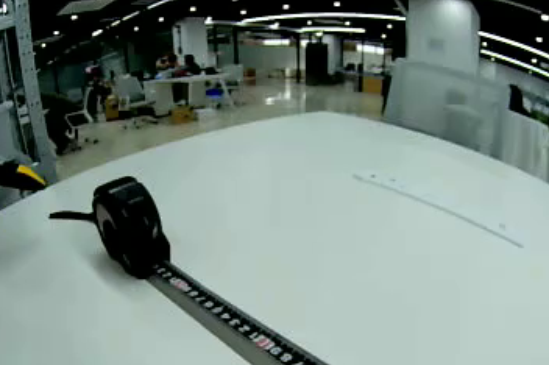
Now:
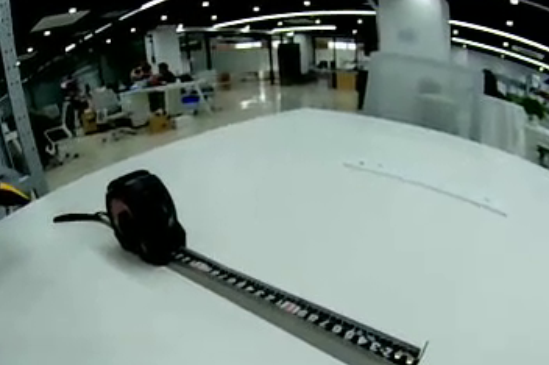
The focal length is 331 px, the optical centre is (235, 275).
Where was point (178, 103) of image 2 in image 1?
[202, 96]
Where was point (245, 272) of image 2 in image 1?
[224, 296]
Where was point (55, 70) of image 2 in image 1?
[80, 55]
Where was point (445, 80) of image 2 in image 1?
[470, 92]
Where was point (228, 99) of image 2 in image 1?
[253, 94]
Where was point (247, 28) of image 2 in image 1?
[276, 25]
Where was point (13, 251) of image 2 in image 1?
[5, 246]
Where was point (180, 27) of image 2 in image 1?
[208, 19]
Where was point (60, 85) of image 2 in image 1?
[84, 69]
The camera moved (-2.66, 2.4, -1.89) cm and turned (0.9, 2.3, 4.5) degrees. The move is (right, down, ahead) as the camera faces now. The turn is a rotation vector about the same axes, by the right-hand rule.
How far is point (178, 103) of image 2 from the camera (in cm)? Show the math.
Same point in image 1: (202, 96)
Lens distortion: too large to triangulate
Estimated depth ≈ 439.2 cm
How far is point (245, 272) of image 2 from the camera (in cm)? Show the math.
Same point in image 1: (224, 296)
Lens distortion: small
With the camera's turn undone = (224, 296) rotated by (-0.9, -2.3, -4.5) degrees = (213, 303)
Parallax in x = 213 - 245 = -32 px
Pixels from centre = 213 - 235 = -22 px
Depth = (focal length · move right - pixels from centre · move ahead) / parallax = (331 · (-2.66) - (-22) · (-1.89)) / (-32) = (-880.46 - 41.58) / (-32) = -922.04 / (-32) = 28.8 cm
